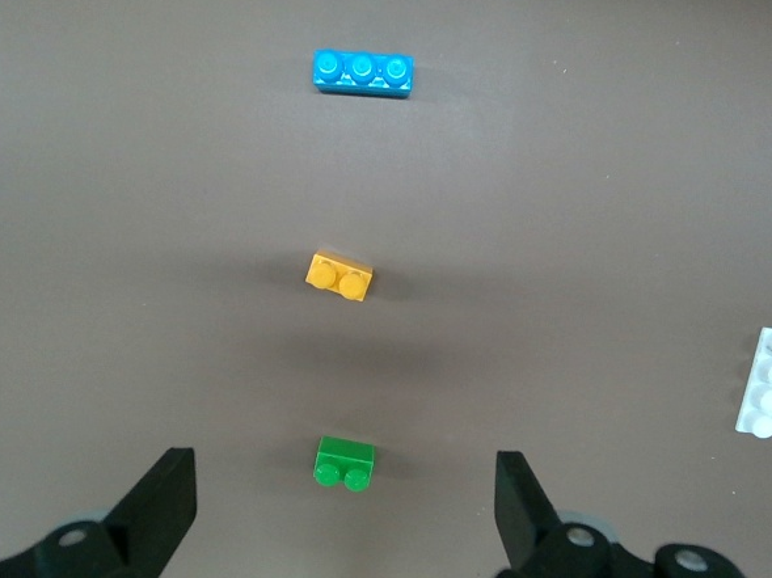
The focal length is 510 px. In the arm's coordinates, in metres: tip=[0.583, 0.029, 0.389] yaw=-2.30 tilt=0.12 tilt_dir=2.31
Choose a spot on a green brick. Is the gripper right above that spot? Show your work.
Green brick: pixel (345, 462)
Spot straight below the gripper: (375, 251)
Gap right in the image ~ -0.036 m
Gap up in the image ~ -0.227 m
Image right, in the arm's axes = (cos(yaw), sin(yaw)) = (cos(-2.30), sin(-2.30)) = (-0.666, -0.746)
Image up, in the arm's axes = (-sin(yaw), cos(yaw)) = (0.746, -0.666)
Move = gap right * image right + gap up * image up = -0.036 * (-0.666, -0.746) + (-0.227) * (0.746, -0.666) = (-0.145, 0.178) m
New position = tip + move = (0.583, 0.029) + (-0.145, 0.178) = (0.438, 0.207) m
Length of the move = sqrt((-0.145)**2 + 0.178**2) = 0.230 m
Lined up (within 0.02 m)? 0.230 >= 0.02, so no
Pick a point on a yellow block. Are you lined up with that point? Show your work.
Yellow block: pixel (340, 275)
Spot straight below the gripper: (375, 251)
Gap right in the image ~ -0.035 m
Gap up in the image ~ -0.018 m
Image right, in the arm's axes = (cos(yaw), sin(yaw)) = (cos(-2.30), sin(-2.30)) = (-0.666, -0.746)
Image up, in the arm's axes = (-sin(yaw), cos(yaw)) = (0.746, -0.666)
Move = gap right * image right + gap up * image up = -0.035 * (-0.666, -0.746) + (-0.018) * (0.746, -0.666) = (0.010, 0.038) m
New position = tip + move = (0.583, 0.029) + (0.010, 0.038) = (0.593, 0.067) m
Length of the move = sqrt(0.010**2 + 0.038**2) = 0.039 m
Lined up (within 0.02 m)? 0.039 >= 0.02, so no
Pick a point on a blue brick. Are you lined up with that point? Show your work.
Blue brick: pixel (363, 72)
Spot straight below the gripper: (375, 251)
Gap right in the image ~ -0.007 m
Gap up in the image ~ 0.177 m
Image right, in the arm's axes = (cos(yaw), sin(yaw)) = (cos(-2.30), sin(-2.30)) = (-0.666, -0.746)
Image up, in the arm's axes = (-sin(yaw), cos(yaw)) = (0.746, -0.666)
Move = gap right * image right + gap up * image up = -0.007 * (-0.666, -0.746) + 0.177 * (0.746, -0.666) = (0.137, -0.113) m
New position = tip + move = (0.583, 0.029) + (0.137, -0.113) = (0.720, -0.084) m
Length of the move = sqrt(0.137**2 + (-0.113)**2) = 0.178 m
Lined up (within 0.02 m)? 0.178 >= 0.02, so no
